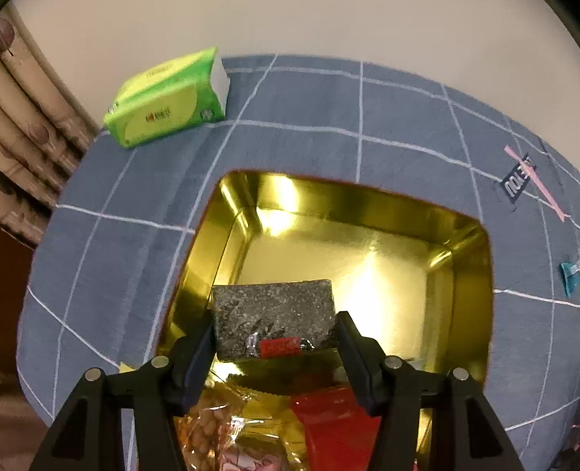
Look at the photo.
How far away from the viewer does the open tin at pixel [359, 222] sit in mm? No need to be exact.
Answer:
165 millimetres.
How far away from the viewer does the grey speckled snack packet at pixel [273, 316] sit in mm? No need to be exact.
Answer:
99 millimetres.
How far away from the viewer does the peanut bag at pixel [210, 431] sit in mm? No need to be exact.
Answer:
94 millimetres.
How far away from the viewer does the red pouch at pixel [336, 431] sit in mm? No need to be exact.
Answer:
86 millimetres.
